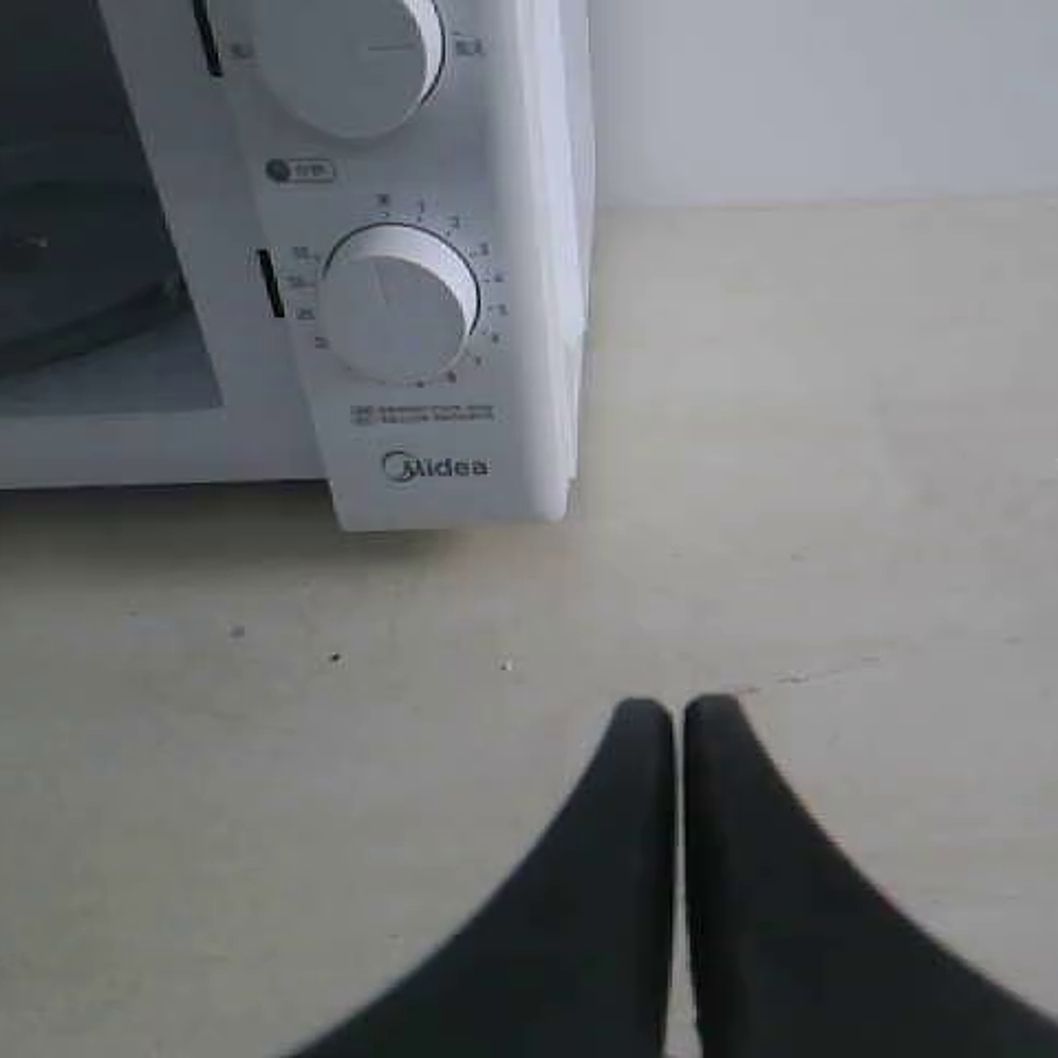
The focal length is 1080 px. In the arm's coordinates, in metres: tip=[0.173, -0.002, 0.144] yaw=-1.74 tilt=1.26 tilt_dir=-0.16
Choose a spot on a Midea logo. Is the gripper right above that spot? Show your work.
Midea logo: at (435, 468)
Going straight down, the gripper lands: below the picture
Gap right in the picture ≈ -0.082 m
Gap up in the picture ≈ 0.220 m
Picture right, in the arm's axes = (cos(yaw), sin(yaw)) = (cos(-1.74), sin(-1.74)) = (-0.168, -0.986)
Picture up, in the arm's axes = (-sin(yaw), cos(yaw)) = (0.986, -0.168)
Move = gap right × picture right + gap up × picture up = -0.082 × (-0.168, -0.986) + 0.220 × (0.986, -0.168) = (0.231, 0.044) m
Goal = tip + move = (0.173, -0.002) + (0.231, 0.044) = (0.404, 0.042) m
Distance to move = √(0.231² + 0.044²) = 0.235 m
Lined up (within 0.02 m)? 0.235 ≥ 0.02, so no
